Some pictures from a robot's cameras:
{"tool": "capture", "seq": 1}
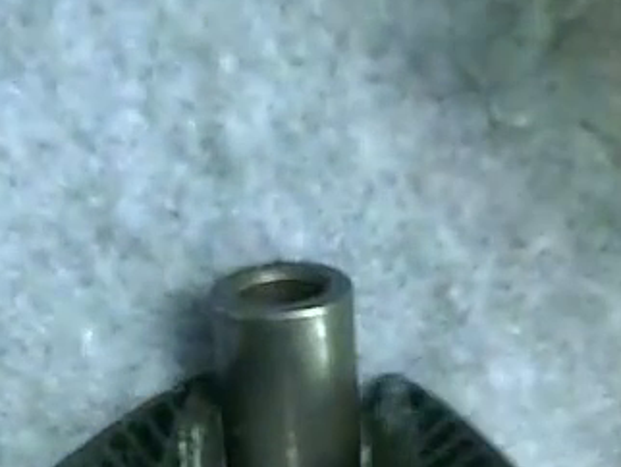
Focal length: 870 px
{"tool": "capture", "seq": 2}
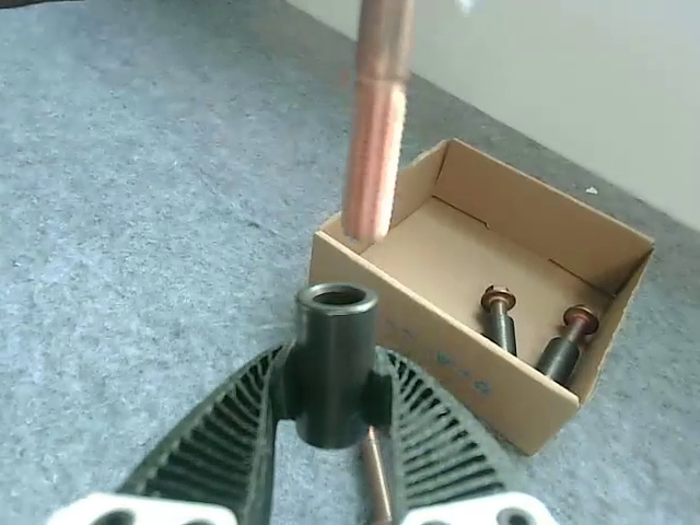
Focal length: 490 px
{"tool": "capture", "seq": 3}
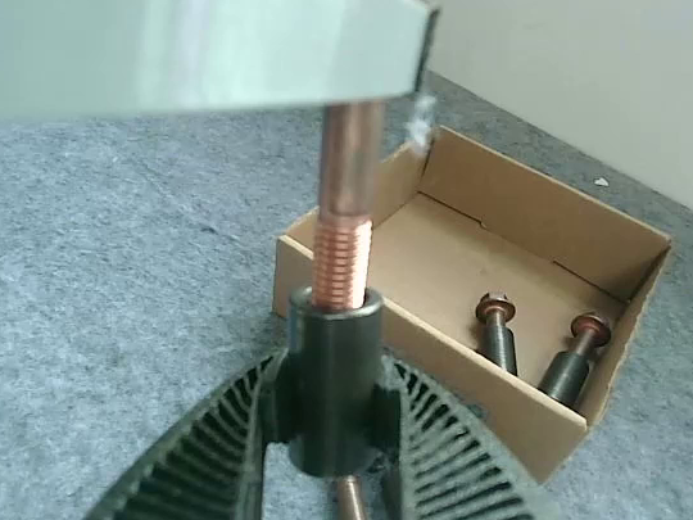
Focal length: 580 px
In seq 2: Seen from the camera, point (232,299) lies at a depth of 0.289 meters.
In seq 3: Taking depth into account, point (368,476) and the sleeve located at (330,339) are 0.156 meters apart.
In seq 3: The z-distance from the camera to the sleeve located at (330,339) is 0.105 meters.
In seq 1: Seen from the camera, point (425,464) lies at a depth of 0.102 meters.
